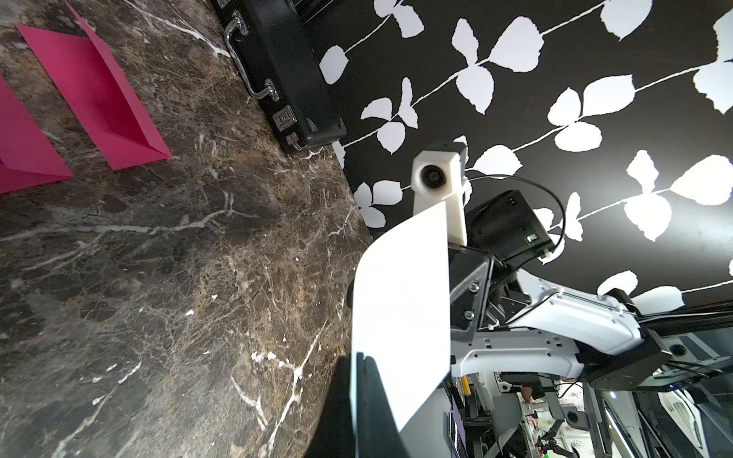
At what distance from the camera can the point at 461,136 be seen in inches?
25.51

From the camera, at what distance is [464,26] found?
584 millimetres

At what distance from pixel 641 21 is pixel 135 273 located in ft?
2.890

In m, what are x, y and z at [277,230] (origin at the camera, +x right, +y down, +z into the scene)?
(-0.125, 0.012, 0.392)

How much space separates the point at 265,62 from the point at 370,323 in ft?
1.510

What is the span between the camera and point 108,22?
26.5 cm

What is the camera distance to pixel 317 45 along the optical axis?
0.696 m

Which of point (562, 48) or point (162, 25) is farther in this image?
point (562, 48)

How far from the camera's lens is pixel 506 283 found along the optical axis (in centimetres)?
29.1

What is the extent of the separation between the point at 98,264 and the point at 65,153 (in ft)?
0.288

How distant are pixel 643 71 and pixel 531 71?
0.644 feet

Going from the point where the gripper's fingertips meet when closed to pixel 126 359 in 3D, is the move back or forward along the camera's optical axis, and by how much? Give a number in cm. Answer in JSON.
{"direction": "forward", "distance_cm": 10.3}

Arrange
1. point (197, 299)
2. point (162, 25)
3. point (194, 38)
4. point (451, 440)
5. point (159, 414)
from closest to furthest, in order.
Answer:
point (159, 414) → point (197, 299) → point (162, 25) → point (194, 38) → point (451, 440)

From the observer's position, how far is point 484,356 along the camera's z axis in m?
0.398

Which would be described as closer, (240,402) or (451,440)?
(240,402)

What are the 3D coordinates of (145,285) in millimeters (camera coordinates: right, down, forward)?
(-186, 52, 223)

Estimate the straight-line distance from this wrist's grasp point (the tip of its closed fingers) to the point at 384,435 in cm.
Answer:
3.5

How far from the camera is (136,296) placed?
0.216m

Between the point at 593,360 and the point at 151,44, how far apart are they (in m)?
0.683

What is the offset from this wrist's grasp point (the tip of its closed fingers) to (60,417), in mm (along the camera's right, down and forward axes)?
(-190, 66, 67)

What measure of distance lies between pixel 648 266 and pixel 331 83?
0.892m

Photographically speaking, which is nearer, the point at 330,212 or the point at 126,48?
the point at 126,48

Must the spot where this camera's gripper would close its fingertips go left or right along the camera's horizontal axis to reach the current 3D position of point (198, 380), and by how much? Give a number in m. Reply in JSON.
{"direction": "left", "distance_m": 0.149}

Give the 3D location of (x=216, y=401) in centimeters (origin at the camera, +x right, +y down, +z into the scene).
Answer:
(-13.6, 16.0, 24.4)

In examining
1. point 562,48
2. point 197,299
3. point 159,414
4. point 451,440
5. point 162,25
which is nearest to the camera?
point 159,414

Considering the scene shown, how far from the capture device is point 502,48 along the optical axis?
0.573 meters

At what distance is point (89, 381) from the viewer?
17.8 cm
